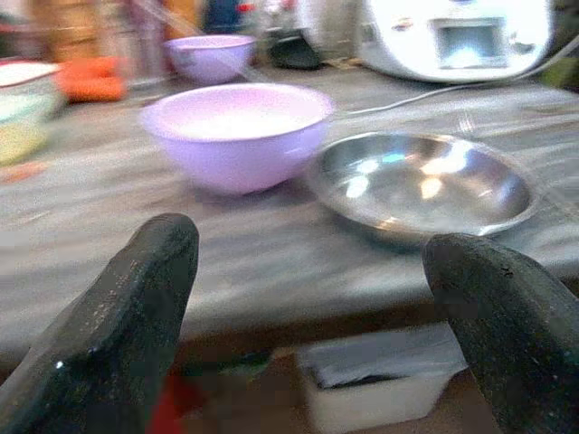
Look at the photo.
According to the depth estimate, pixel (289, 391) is 91 cm from the camera.
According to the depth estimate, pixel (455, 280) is 9 cm from the camera.
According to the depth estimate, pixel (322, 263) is 22 cm from the camera.
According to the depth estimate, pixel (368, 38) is 65 cm from the camera.
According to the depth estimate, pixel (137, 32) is 46 cm from the camera.
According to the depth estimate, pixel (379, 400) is 77 cm from the camera.
